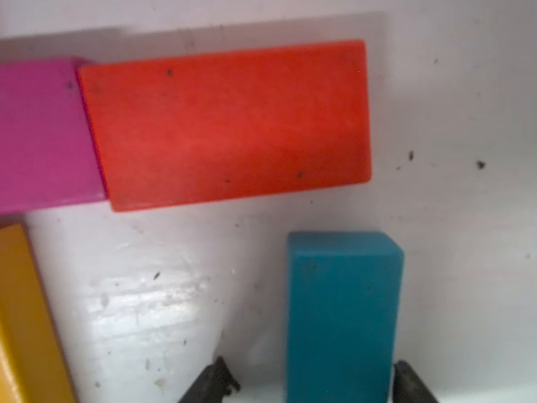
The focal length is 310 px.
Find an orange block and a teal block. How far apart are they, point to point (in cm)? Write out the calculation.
Orange block: at (252, 122), depth: about 6.5 cm
Teal block: at (345, 268), depth: about 7.2 cm
Difference in the image plane: about 3.7 cm
Depth difference = 7.2 - 6.5 = 0.7 cm
Total distance = sqrt(difference in the image plane^2 + depth difference^2) = sqrt(3.7^2 + 0.7^2) = 3.8 cm
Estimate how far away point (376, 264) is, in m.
0.072
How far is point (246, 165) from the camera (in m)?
0.067
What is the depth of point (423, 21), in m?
0.076
